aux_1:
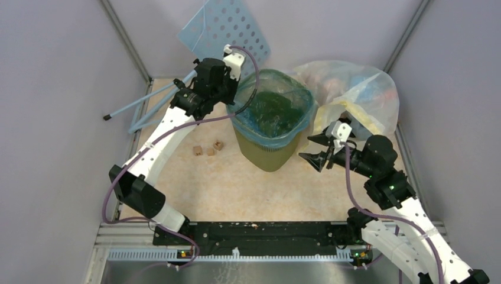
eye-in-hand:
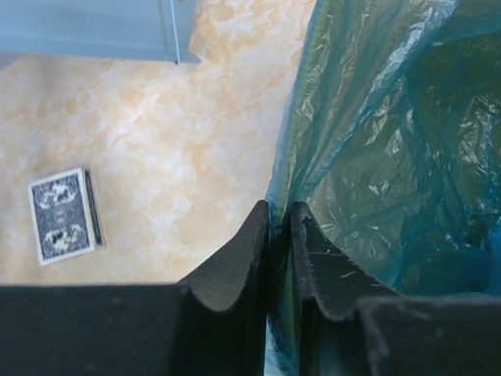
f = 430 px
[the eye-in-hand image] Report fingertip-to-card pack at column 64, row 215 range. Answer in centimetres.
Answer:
The fingertips are 37.9 centimetres from the card pack at column 64, row 215.
